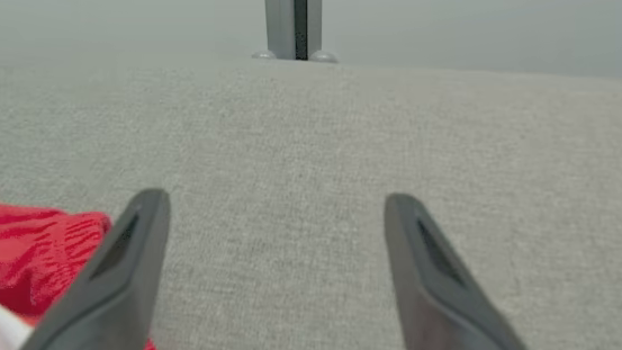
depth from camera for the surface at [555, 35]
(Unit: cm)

65.6 cm

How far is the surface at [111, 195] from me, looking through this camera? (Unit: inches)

10.2 in

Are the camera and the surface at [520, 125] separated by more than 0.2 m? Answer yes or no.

yes

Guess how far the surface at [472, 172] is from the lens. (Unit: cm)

27.3 cm

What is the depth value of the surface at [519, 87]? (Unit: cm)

36.6 cm

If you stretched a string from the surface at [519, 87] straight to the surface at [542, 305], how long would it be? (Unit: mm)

200 mm

